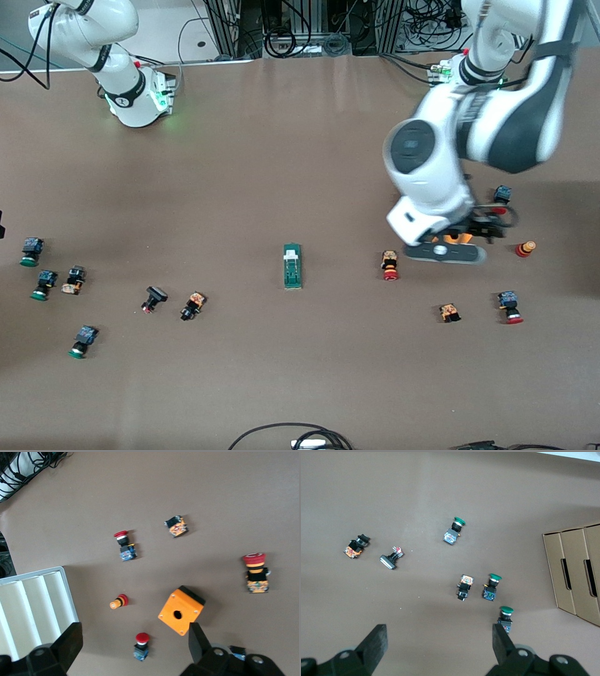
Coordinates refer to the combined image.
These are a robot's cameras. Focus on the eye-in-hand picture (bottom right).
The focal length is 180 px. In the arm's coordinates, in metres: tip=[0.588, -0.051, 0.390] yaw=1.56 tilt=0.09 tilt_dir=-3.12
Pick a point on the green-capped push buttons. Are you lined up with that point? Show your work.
Green-capped push buttons: at (493, 587)
Spot straight below the gripper: (447, 580)
Offset right in the picture ~ 0.138 m
Offset up in the picture ~ -0.022 m
Picture right, in the arm's axes = (cos(yaw), sin(yaw)) = (cos(1.56), sin(1.56)) = (0.011, 1.000)
Picture up, in the arm's axes = (-sin(yaw), cos(yaw)) = (-1.000, 0.011)
Move = offset right * picture right + offset up * picture up = 0.138 * (0.011, 1.000) + (-0.022) * (-1.000, 0.011) = (0.024, 0.138) m
New position = tip + move = (0.588, -0.051) + (0.024, 0.138) = (0.612, 0.087) m
Length of the move = sqrt(0.024**2 + 0.138**2) = 0.140 m
Lined up (within 0.02 m)? 0.140 >= 0.02, so no
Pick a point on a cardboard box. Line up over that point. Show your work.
Cardboard box: at (576, 570)
Spot straight below the gripper: (447, 580)
Offset right in the picture ~ 0.324 m
Offset up in the picture ~ 0.030 m
Picture right, in the arm's axes = (cos(yaw), sin(yaw)) = (cos(1.56), sin(1.56)) = (0.011, 1.000)
Picture up, in the arm's axes = (-sin(yaw), cos(yaw)) = (-1.000, 0.011)
Move = offset right * picture right + offset up * picture up = 0.324 * (0.011, 1.000) + 0.030 * (-1.000, 0.011) = (-0.026, 0.324) m
New position = tip + move = (0.588, -0.051) + (-0.026, 0.324) = (0.562, 0.273) m
Length of the move = sqrt((-0.026)**2 + 0.324**2) = 0.325 m
Lined up to begin with (within 0.02 m)? 0.325 >= 0.02, so no
